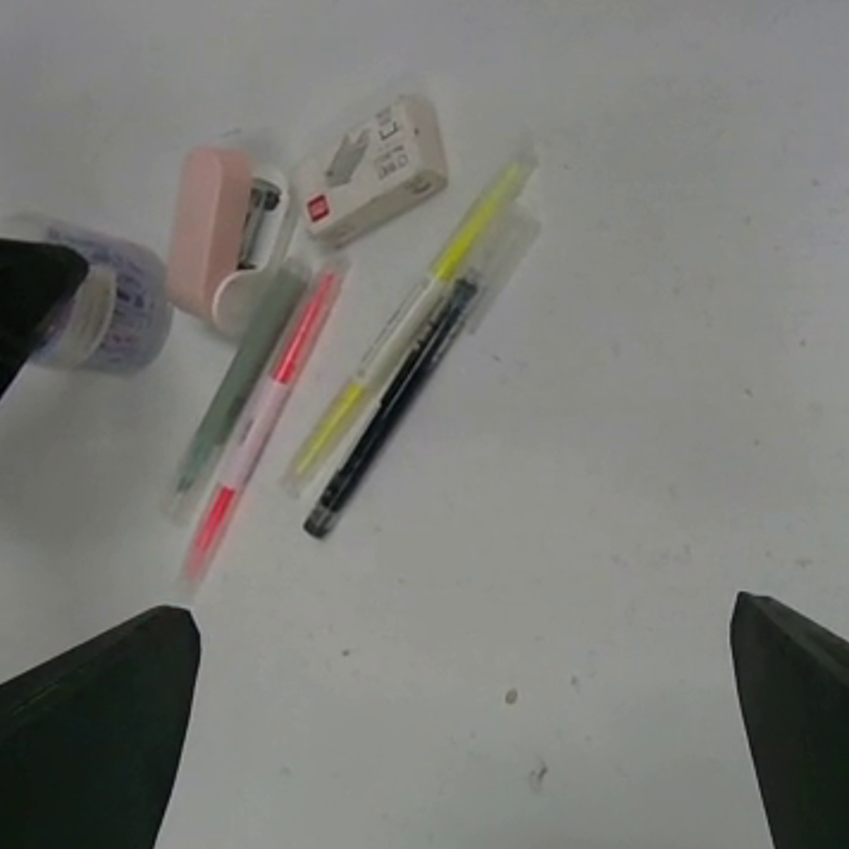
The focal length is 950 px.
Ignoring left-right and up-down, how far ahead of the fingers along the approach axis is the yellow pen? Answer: Moving straight along its axis, the tool tip reaches the level of the yellow pen after 17.9 cm.
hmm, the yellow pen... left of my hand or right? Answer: In the photo, the yellow pen is found to the left of the gripper.
